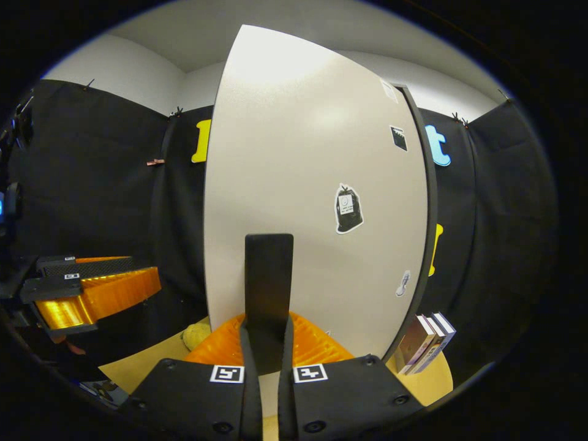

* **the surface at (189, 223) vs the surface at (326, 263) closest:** The surface at (326, 263).
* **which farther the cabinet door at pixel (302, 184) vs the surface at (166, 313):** The surface at (166, 313).
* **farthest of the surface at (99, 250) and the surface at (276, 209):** The surface at (99, 250).
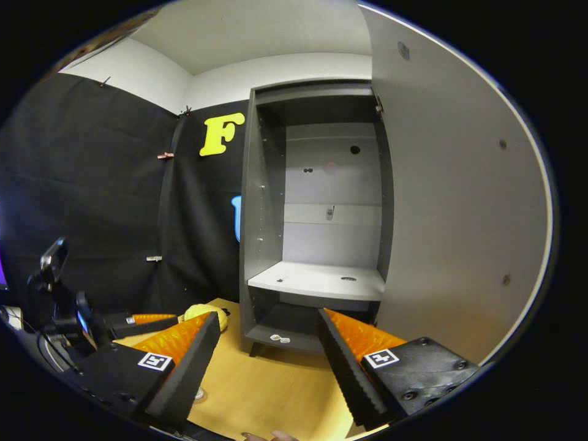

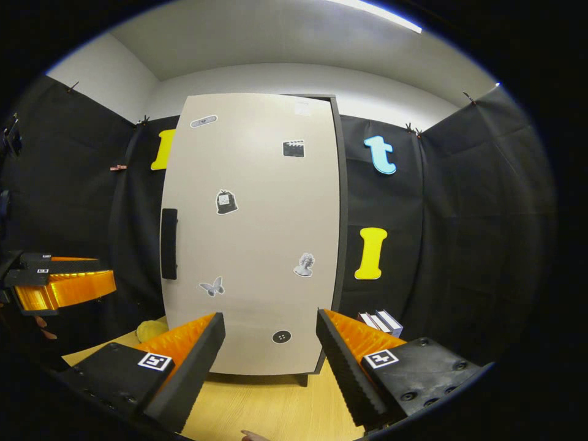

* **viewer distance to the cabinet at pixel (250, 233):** 34.6 centimeters.
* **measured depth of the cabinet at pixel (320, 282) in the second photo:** 47.5 centimeters.
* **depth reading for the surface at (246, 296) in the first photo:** 11.9 centimeters.
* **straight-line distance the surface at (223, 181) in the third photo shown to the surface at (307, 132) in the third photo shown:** 20.8 centimeters.
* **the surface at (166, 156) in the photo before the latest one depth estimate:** 94.6 centimeters.
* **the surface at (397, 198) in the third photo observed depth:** 94.4 centimeters.
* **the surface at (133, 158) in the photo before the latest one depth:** 76.0 centimeters.
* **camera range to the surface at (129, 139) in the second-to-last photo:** 70.8 centimeters.
